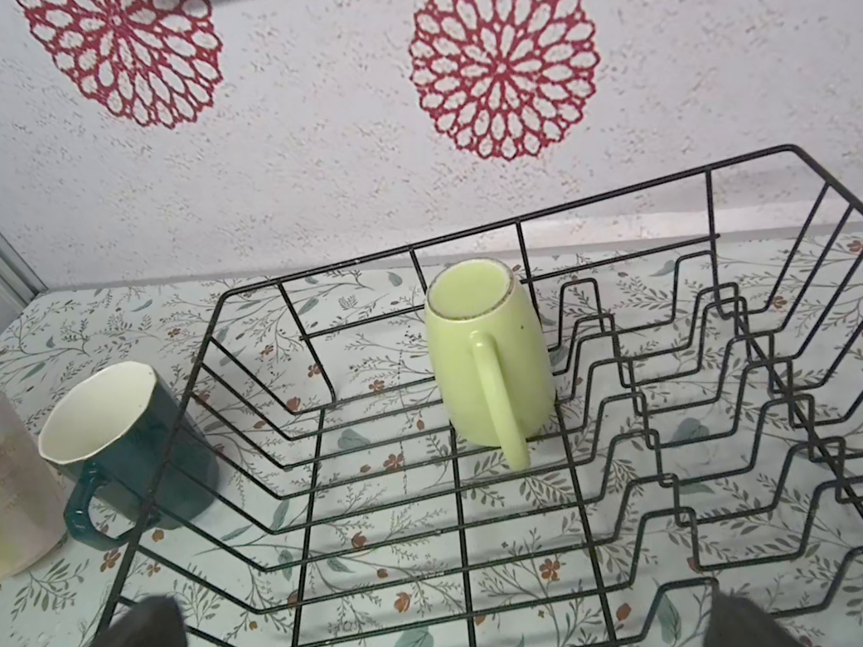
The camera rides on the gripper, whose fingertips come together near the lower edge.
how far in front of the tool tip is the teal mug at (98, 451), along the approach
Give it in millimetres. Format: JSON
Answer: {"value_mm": 226}
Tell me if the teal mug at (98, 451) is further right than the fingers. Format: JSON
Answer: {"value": false}
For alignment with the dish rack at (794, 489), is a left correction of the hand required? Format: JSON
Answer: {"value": false}
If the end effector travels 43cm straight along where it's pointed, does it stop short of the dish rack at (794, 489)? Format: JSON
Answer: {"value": false}
